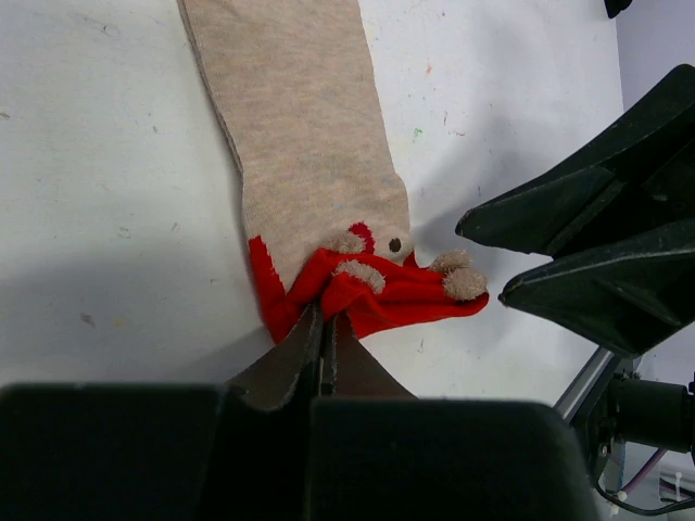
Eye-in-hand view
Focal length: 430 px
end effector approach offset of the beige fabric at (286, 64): 0.073 metres
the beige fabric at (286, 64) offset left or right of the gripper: Left: 0.017 metres
